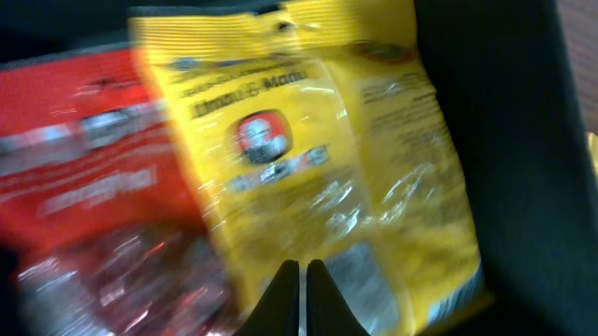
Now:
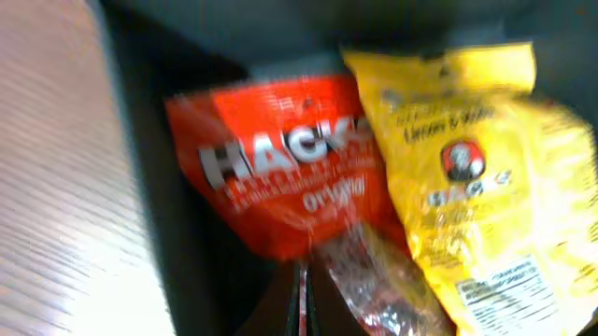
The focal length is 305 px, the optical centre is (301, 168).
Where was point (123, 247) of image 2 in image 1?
out of view
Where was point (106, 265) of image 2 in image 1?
out of view
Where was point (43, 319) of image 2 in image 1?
out of view
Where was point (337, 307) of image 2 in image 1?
on the gripper
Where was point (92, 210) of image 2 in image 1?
out of view
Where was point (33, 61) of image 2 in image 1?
out of view
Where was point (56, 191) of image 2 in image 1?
out of view
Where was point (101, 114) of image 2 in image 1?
out of view
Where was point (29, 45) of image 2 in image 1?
out of view
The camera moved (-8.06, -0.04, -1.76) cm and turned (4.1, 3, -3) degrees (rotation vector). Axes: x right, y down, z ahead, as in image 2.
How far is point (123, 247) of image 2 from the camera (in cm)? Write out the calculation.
Same point in image 1: out of view, so can't triangulate
Depth by eye ≈ 14.4 cm
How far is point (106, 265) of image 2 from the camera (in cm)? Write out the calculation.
Same point in image 1: out of view, so can't triangulate
Depth by eye ≈ 14.2 cm
